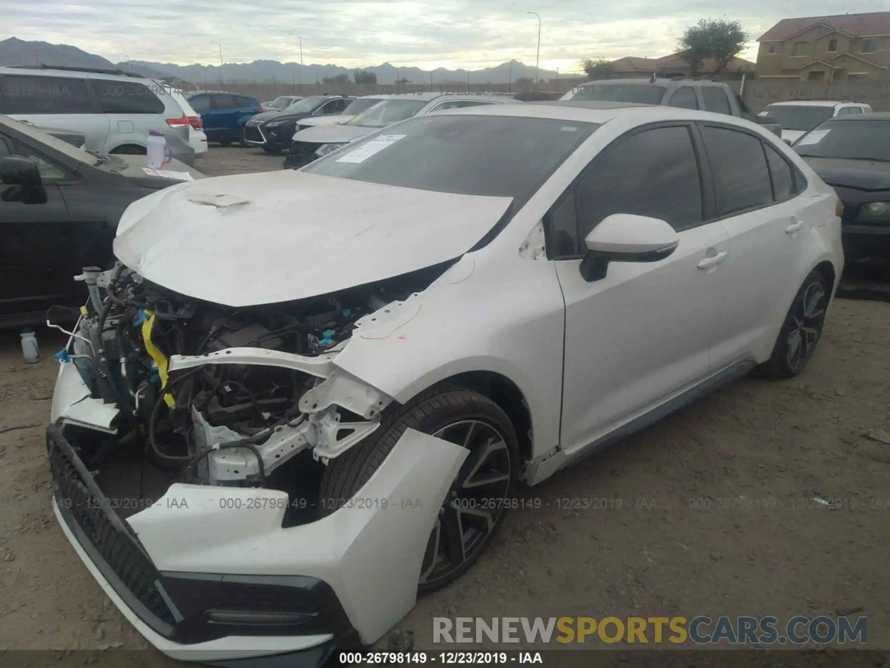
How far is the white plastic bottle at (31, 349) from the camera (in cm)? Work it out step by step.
Endpoints: (27, 331), (33, 363)
Physical span ≈ 20.2 cm
Apparent span = sqrt((33 - 27)^2 + (363 - 331)^2) = 33 px
Focal length ≈ 660 px
Distance = focal length * physical span / apparent span = 660 * 20.2 / 33 = 404.0 cm
